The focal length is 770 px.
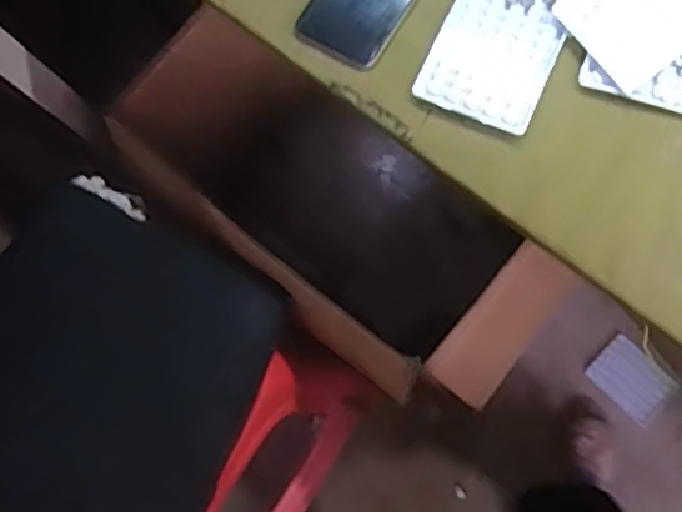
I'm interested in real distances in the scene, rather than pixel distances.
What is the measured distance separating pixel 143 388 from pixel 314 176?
0.411 meters

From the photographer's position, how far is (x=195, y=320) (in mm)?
870

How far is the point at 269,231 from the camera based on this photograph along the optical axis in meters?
1.149

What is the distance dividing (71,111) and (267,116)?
0.241 m

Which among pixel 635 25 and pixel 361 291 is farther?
pixel 361 291

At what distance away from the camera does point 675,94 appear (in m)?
0.555

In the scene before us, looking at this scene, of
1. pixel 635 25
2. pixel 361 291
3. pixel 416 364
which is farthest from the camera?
pixel 361 291

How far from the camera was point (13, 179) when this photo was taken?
1645 millimetres

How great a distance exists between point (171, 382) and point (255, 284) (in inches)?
5.33

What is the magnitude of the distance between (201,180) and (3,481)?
416 mm

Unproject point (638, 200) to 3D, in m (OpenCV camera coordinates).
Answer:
(0.225, -0.042, 0.551)

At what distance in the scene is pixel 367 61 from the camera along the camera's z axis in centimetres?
61.0

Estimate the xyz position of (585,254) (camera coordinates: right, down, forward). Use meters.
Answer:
(0.181, -0.001, 0.549)

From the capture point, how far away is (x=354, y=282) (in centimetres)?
120.5

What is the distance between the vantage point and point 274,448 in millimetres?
1129

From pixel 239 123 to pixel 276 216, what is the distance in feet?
0.524

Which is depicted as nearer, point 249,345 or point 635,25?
point 635,25

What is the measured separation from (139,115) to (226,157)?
5.67 inches

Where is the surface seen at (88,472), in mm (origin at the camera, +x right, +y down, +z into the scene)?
(-258, 226, 869)

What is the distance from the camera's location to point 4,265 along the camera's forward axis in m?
0.922

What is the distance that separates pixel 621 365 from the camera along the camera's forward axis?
1.227 meters

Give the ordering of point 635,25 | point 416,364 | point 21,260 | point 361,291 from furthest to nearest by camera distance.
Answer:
point 361,291 → point 21,260 → point 416,364 → point 635,25

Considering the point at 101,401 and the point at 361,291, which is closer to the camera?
the point at 101,401
